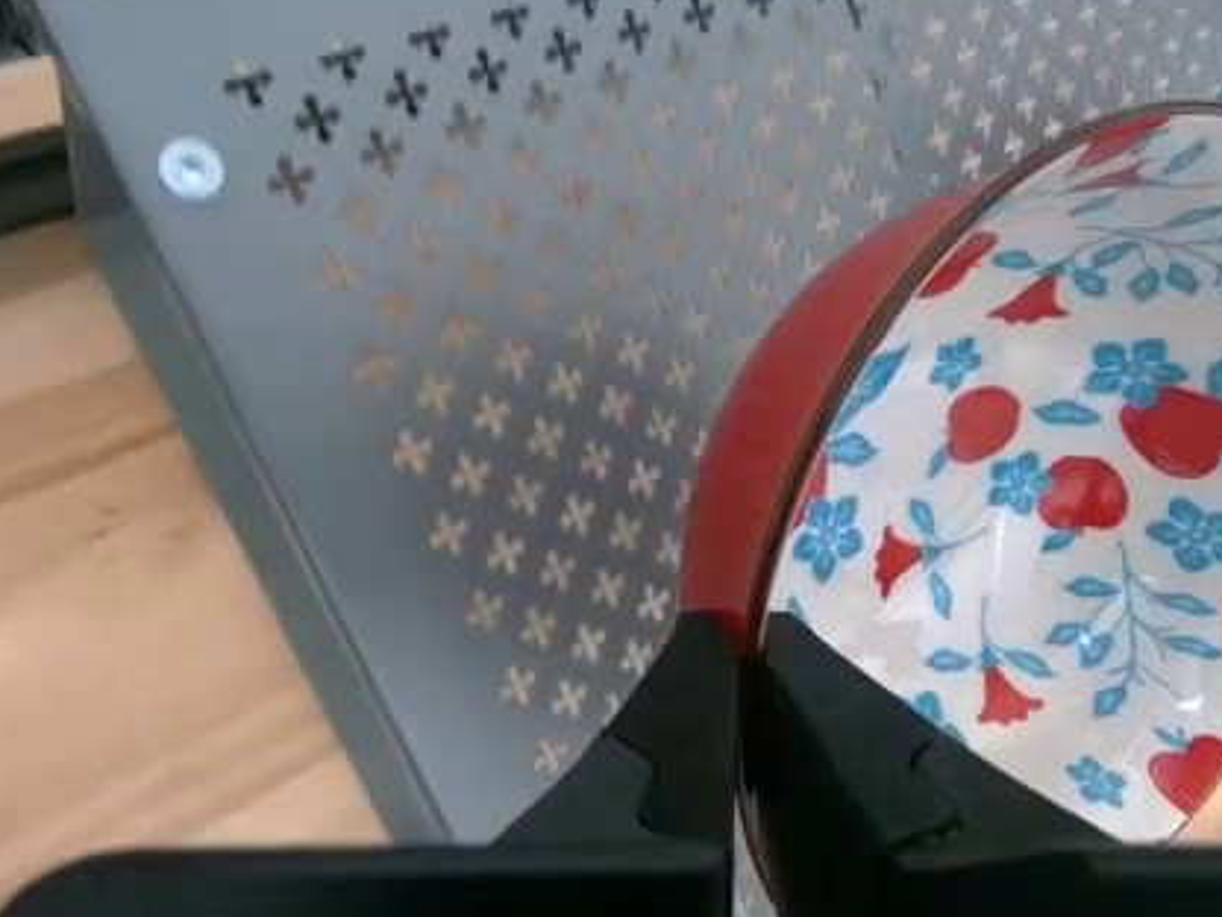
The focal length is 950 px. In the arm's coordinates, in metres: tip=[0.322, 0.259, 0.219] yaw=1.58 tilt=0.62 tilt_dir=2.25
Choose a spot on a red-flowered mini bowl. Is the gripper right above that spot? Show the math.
Red-flowered mini bowl: pixel (1035, 471)
Spot straight below the gripper: (520, 611)
Gap right in the image ~ 0.077 m
Gap up in the image ~ 0.025 m
Image right, in the arm's axes = (cos(yaw), sin(yaw)) = (cos(1.58), sin(1.58)) = (-0.009, 1.000)
Image up, in the arm's axes = (-sin(yaw), cos(yaw)) = (-1.000, -0.009)
Move = gap right * image right + gap up * image up = 0.077 * (-0.009, 1.000) + 0.025 * (-1.000, -0.009) = (-0.026, 0.077) m
New position = tip + move = (0.322, 0.259) + (-0.026, 0.077) = (0.296, 0.336) m
Length of the move = sqrt((-0.026)**2 + 0.077**2) = 0.081 m
Lined up (within 0.02 m)? 0.081 >= 0.02, so no
